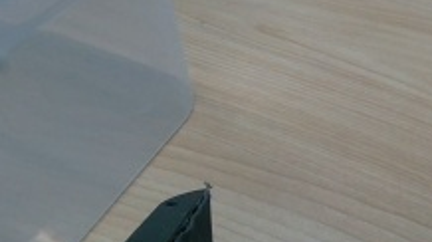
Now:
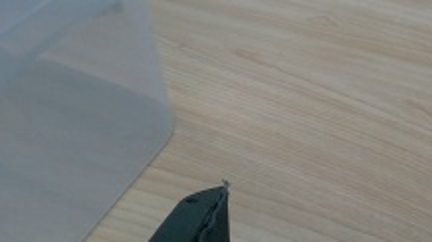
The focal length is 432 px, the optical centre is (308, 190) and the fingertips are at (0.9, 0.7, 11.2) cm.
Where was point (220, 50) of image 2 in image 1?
[242, 26]
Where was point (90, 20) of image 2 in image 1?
out of view
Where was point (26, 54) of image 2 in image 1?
[33, 20]
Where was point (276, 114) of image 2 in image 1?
[299, 90]
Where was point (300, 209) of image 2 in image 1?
[324, 188]
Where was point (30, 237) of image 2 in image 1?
[45, 213]
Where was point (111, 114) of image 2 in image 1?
[128, 87]
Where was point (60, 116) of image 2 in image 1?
[73, 88]
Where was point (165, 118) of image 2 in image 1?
[184, 95]
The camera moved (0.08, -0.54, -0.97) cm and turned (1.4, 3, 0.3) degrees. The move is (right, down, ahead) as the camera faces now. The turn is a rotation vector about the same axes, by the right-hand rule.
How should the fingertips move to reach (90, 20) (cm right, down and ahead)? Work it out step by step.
Match in image 1: out of view, so can't triangulate
Depth: about 15.4 cm
Right of the camera = (x - centre x) * depth / focal length = (90 - 308) * 15.4 / 432 = -7.8 cm
Down from the camera = (y - centre y) * depth / focal length = (20 - 190) * 15.4 / 432 = -6.1 cm
From the fingertips = (right, down, depth) - fingertips = (-7.8, -6.1, 15.4) - (0.9, 0.7, 11.2) = (-8.7, -6.8, 4.2) cm
Would the fingertips close on that exact spot? no
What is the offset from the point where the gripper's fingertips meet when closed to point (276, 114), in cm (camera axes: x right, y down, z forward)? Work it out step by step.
Match in image 1: (299, 90)
Lens distortion: small
Without the rotation = (299, 90) rotated by (-1.4, -3, -0.3) degrees = (276, 101)
Shift in y = 101 - 114 = -13 px
Pixels from centre = 101 - 190 = -89 px
Depth = (focal length * move down - pixels from centre * move ahead) / shift = (432 * (-0.54) - (-89) * (-0.97)) / (-13) = (-233.28 - 86.33) / (-13) = -319.61 / (-13) = 24.6 cm
Right of the camera = (x - centre x) * depth / focal length = (276 - 308) * 24.6 / 432 = -1.8 cm
Down from the camera = (y - centre y) * depth / focal length = (114 - 190) * 24.6 / 432 = -4.3 cm
From the fingertips = (right, down, depth) - fingertips = (-1.8, -4.3, 24.6) - (0.9, 0.7, 11.2) = (-2.7, -5.0, 13.4) cm
Would the fingertips close on that exact spot? no
